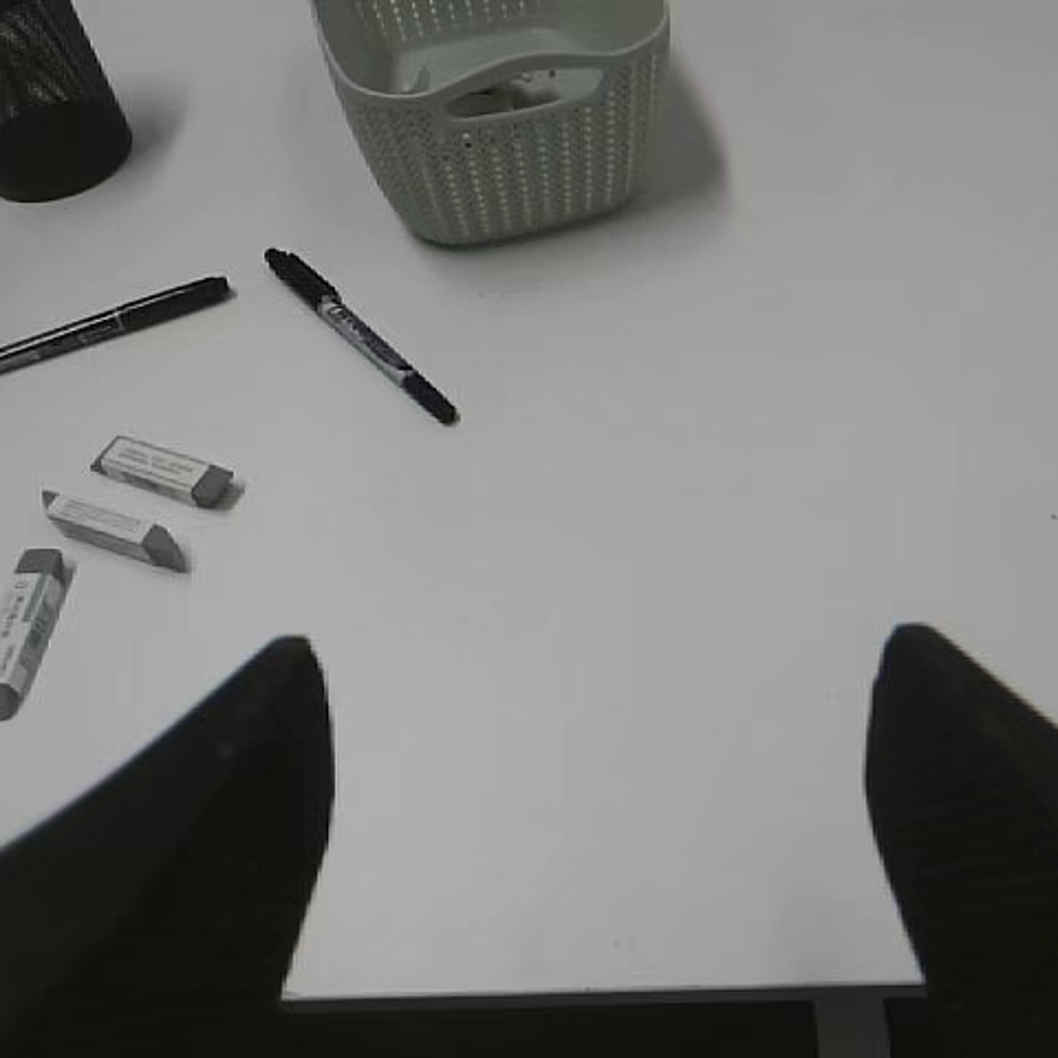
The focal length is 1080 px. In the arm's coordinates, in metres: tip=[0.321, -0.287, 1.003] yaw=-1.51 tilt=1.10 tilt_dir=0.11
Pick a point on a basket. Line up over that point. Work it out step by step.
Basket: at (501, 115)
Spot straight below the gripper: below the image
Gap right in the image ≈ -0.051 m
Gap up in the image ≈ 0.347 m
Image right, in the arm's axes = (cos(yaw), sin(yaw)) = (cos(-1.51), sin(-1.51)) = (0.061, -0.998)
Image up, in the arm's axes = (-sin(yaw), cos(yaw)) = (0.998, 0.061)
Move = gap right × image right + gap up × image up = -0.051 × (0.061, -0.998) + 0.347 × (0.998, 0.061) = (0.343, 0.072) m
Target = tip + move = (0.321, -0.287) + (0.343, 0.072) = (0.664, -0.215) m
Distance to move = √(0.343² + 0.072²) = 0.350 m
Lined up before moving (within 0.02 m)? 0.350 ≥ 0.02, so no
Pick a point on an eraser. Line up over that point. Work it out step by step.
Eraser: at (89, 523)
Spot straight below the gripper: below the image
Gap right in the image ≈ -0.211 m
Gap up in the image ≈ 0.193 m
Image right, in the arm's axes = (cos(yaw), sin(yaw)) = (cos(-1.51), sin(-1.51)) = (0.061, -0.998)
Image up, in the arm's axes = (-sin(yaw), cos(yaw)) = (0.998, 0.061)
Move = gap right × image right + gap up × image up = -0.211 × (0.061, -0.998) + 0.193 × (0.998, 0.061) = (0.180, 0.222) m
Target = tip + move = (0.321, -0.287) + (0.180, 0.222) = (0.501, -0.065) m
Distance to move = √(0.180² + 0.222²) = 0.286 m
Lined up before moving (within 0.02 m)? 0.286 ≥ 0.02, so no
